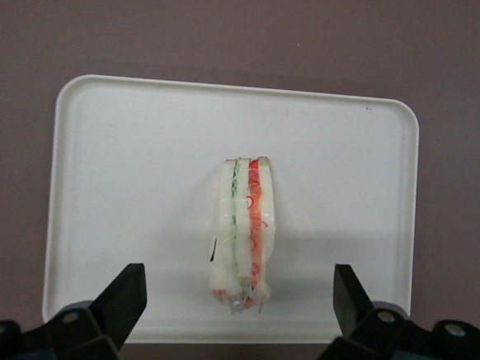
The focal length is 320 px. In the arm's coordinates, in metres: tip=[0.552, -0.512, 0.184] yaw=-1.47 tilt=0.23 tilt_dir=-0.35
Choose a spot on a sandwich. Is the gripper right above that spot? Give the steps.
Sandwich: at (242, 231)
Spot straight below the gripper: (237, 230)
Error right in the image ≈ 0.004 m
Error up in the image ≈ 0.000 m
Image right, in the arm's axes = (cos(yaw), sin(yaw)) = (cos(-1.47), sin(-1.47)) = (0.101, -0.995)
Image up, in the arm's axes = (-sin(yaw), cos(yaw)) = (0.995, 0.101)
Move = error right × image right + error up × image up = 0.004 × (0.101, -0.995) + 0.000 × (0.995, 0.101) = (0.000, -0.004) m
Target = tip + move = (0.552, -0.512) + (0.000, -0.004) = (0.552, -0.516) m
Distance to move = √(0.000² + (-0.004)²) = 0.004 m
Lined up (within 0.02 m)? 0.004 < 0.02, so yes
